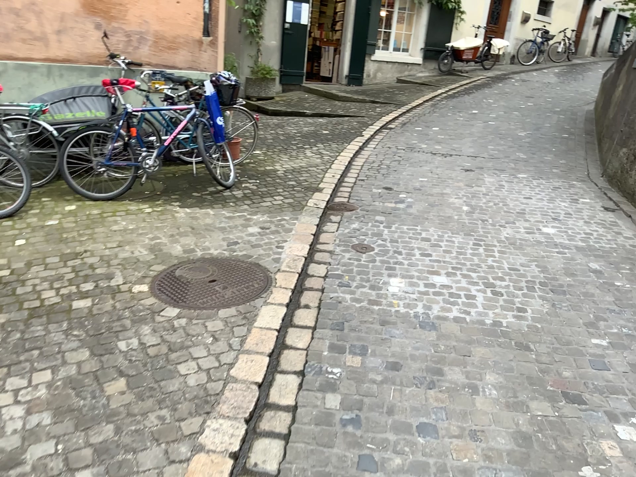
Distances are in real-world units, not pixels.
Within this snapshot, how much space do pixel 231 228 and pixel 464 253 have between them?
5.88ft

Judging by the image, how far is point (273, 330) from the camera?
9.08ft

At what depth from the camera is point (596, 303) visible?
3.33 metres

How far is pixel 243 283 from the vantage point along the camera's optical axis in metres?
3.26

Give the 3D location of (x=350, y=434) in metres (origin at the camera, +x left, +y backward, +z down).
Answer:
(-0.15, -2.13, 0.79)

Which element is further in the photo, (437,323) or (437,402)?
(437,323)

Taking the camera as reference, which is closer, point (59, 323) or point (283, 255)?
point (59, 323)

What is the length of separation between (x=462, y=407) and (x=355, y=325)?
79 cm

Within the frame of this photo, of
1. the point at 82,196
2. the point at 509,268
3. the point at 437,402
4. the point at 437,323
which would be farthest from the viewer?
the point at 82,196

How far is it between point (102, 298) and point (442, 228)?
273cm

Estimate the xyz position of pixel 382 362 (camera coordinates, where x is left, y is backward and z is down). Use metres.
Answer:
(-0.34, -2.62, 0.61)

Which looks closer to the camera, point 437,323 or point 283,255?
point 437,323

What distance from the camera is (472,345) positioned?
9.19ft

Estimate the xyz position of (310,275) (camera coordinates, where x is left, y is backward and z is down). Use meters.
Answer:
(0.01, -3.49, 0.24)

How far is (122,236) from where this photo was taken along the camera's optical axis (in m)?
3.93

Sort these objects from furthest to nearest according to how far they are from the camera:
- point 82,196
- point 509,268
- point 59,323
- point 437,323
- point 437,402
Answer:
point 82,196 → point 509,268 → point 437,323 → point 59,323 → point 437,402

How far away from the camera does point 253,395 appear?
89.9 inches

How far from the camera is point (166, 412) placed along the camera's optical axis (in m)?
2.15

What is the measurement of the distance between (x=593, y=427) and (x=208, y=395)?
1644 mm

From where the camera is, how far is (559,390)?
2.48 meters

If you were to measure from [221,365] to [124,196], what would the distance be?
9.23 feet

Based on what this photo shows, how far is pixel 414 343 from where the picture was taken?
2801 mm

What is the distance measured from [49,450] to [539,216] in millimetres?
4330
